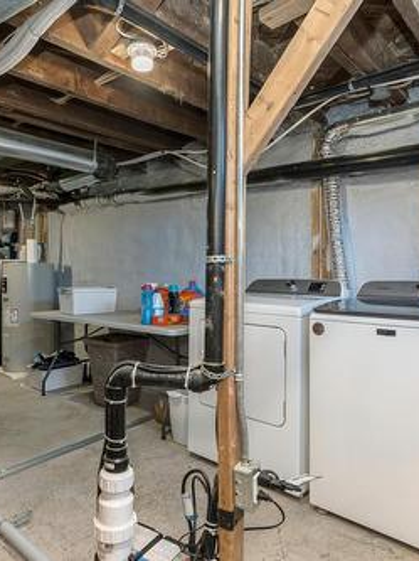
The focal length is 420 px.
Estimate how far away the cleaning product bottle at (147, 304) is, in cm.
330.5
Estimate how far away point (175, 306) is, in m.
3.45
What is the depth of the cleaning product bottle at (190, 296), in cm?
337.1
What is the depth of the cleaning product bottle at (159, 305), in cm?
328.5
